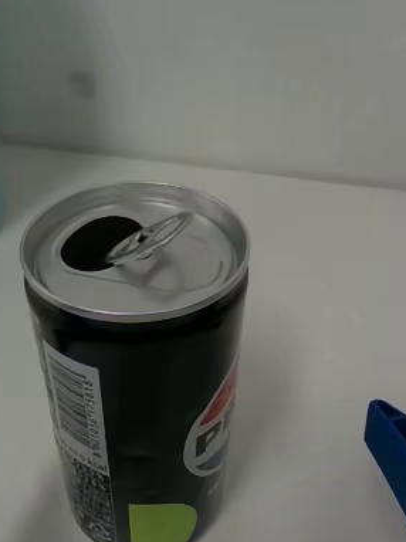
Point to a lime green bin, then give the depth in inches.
I don't see the lime green bin anywhere in the frame.

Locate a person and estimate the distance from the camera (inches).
I don't see any person in this image.

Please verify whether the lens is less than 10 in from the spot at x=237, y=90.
no

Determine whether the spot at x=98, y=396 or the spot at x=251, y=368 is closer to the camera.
the spot at x=98, y=396

